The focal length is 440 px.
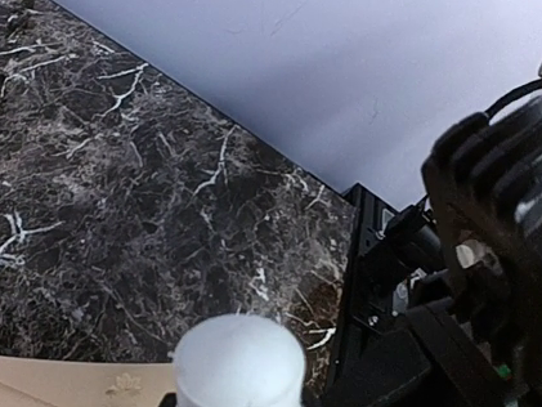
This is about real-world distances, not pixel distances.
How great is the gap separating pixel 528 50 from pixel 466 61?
4.15 inches

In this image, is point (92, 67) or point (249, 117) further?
point (249, 117)

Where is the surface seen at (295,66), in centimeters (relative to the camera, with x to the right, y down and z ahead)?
(4.2, -22.1, 69.2)

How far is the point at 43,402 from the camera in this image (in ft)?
0.881

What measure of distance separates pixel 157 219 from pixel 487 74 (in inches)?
21.06

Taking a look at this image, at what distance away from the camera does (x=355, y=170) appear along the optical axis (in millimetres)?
765

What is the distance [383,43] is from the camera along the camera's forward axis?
63.8 centimetres

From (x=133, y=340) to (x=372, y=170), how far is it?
1.734 feet

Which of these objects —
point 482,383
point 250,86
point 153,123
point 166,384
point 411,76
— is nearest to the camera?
point 482,383

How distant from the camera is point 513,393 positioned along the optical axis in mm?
107

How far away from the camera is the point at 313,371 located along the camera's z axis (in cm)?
44.0

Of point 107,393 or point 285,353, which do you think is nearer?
point 285,353

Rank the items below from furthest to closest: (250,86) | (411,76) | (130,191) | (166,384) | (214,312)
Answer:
(250,86), (411,76), (130,191), (214,312), (166,384)

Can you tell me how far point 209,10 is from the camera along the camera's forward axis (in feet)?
2.206

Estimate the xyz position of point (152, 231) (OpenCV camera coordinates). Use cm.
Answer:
(-12.2, 2.9, 44.7)

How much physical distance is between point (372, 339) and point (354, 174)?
0.329 m

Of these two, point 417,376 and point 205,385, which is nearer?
point 205,385

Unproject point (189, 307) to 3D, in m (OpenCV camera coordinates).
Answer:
(-0.076, 0.100, 0.410)

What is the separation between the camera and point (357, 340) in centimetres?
50.7

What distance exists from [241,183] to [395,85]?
29.8 cm

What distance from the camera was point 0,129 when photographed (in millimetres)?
407

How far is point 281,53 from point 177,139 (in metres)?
0.240

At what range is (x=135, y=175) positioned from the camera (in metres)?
0.486
